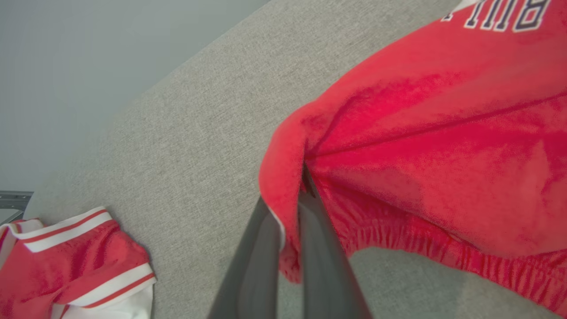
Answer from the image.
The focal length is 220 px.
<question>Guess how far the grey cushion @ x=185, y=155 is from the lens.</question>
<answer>Close to 18.6 cm.</answer>
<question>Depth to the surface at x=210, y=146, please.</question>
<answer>18.1 cm.</answer>
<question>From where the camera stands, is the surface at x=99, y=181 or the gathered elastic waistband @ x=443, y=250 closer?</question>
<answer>The gathered elastic waistband @ x=443, y=250 sits closer.</answer>
